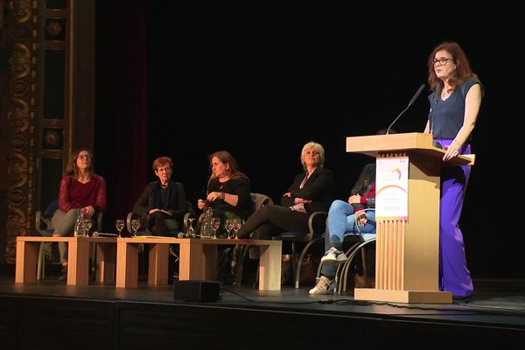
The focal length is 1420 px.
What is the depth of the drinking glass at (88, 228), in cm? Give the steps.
Edges: (88, 218), (88, 236)
True size ≈ 11.9 cm
Size in the image = 236 - 218 = 18 px
Distance = focal length × true size / size in the image = 1420 × 11.9 / 18 = 938.8 cm
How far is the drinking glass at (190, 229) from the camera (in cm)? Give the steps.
Edges: (190, 217), (190, 237)
True size ≈ 12.1 cm
Size in the image = 237 - 217 = 20 px
Distance = focal length × true size / size in the image = 1420 × 12.1 / 20 = 859.1 cm
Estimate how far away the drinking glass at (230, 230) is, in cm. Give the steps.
Edges: (229, 218), (229, 238)
True size ≈ 12.6 cm
Size in the image = 238 - 218 = 20 px
Distance = focal length × true size / size in the image = 1420 × 12.6 / 20 = 894.6 cm
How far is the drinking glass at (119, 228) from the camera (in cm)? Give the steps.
Edges: (119, 219), (119, 237)
True size ≈ 12.0 cm
Size in the image = 237 - 219 = 18 px
Distance = focal length × true size / size in the image = 1420 × 12.0 / 18 = 946.7 cm
